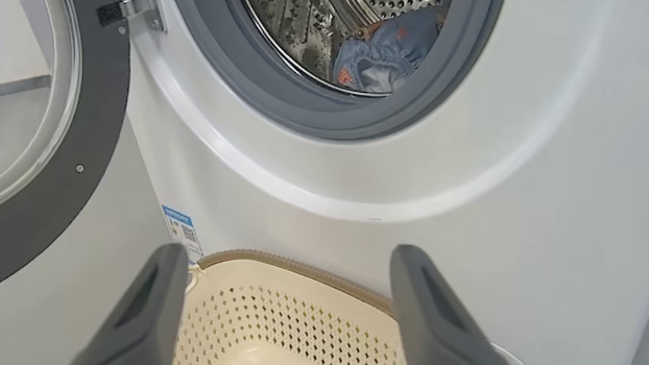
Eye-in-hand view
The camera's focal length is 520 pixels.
Is the camera more than 200 millimetres away from the spot at pixel (x=568, y=324)? yes
What's the range from the camera to the spot at pixel (x=416, y=213)? Tell me briefly. 427 millimetres.
What's the range from the camera to the spot at pixel (x=171, y=175)? Tell me briefly. Somewhere near 629 millimetres.
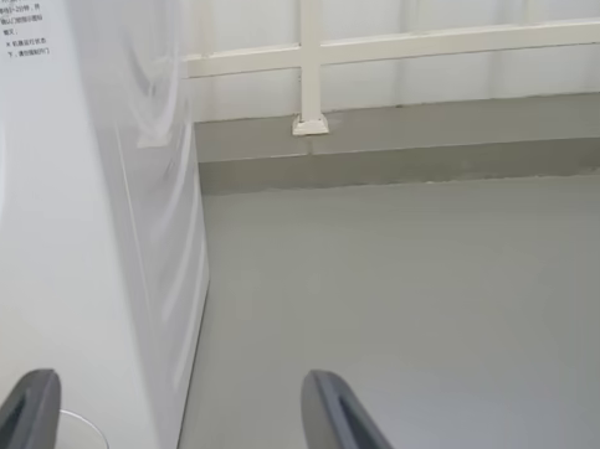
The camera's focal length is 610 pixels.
Is the camera more than 3000 millimetres away from the spot at pixel (x=415, y=97)? no
What's the range from the camera to the white washing machine seen at (x=61, y=216)? Tell me briefly. 416 millimetres.
What's the range from the camera to the spot at pixel (x=254, y=298)? Tell me briefly. Somewhere near 872 millimetres.
